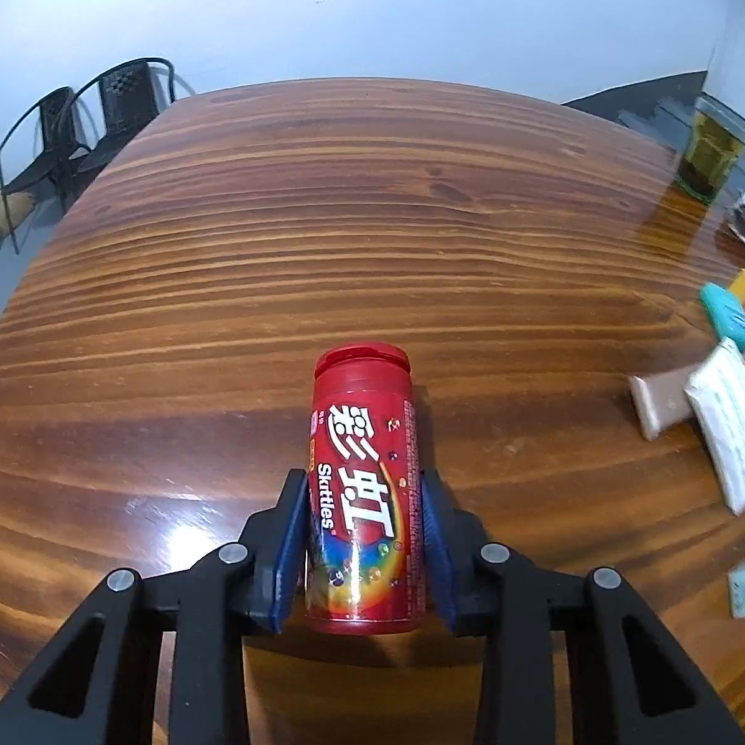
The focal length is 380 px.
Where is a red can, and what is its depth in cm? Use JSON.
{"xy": [367, 544], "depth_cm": 8.8}
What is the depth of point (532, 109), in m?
0.375
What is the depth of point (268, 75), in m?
1.236
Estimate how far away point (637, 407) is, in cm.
14.3
